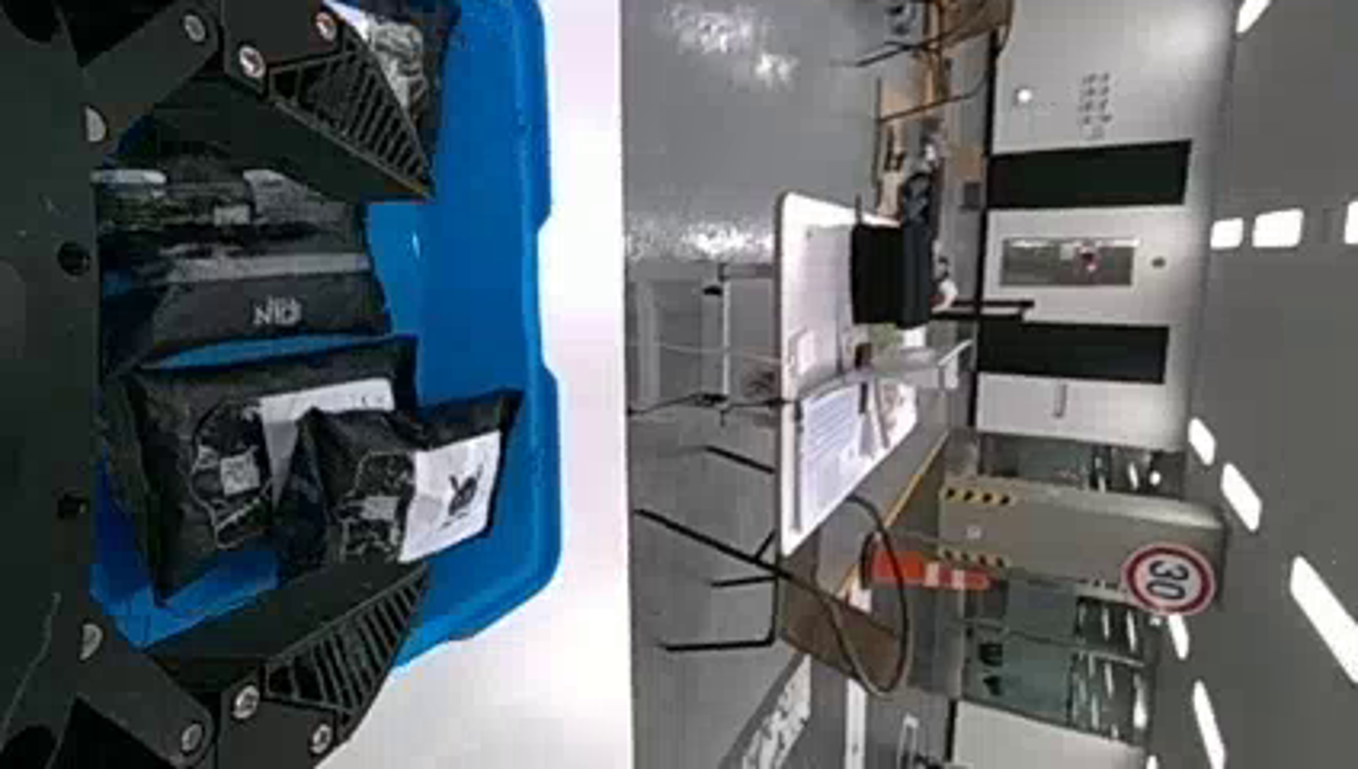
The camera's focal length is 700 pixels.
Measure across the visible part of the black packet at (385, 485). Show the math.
True span ≈ 10.4 cm
Opposite edges: (282, 496), (502, 474)
Apparent span = sqrt((502 - 282)^2 + (496 - 474)^2) = 221 px
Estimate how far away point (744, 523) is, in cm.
287.6
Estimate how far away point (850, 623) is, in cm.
219.6
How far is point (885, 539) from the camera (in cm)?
230.9
